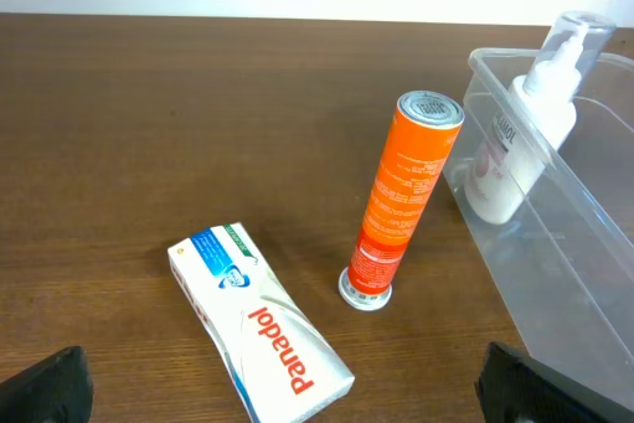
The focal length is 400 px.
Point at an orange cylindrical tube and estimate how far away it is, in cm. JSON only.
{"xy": [429, 115], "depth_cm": 16.0}
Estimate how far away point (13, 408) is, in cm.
6.9
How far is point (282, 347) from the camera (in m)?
0.20
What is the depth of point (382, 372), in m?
0.23
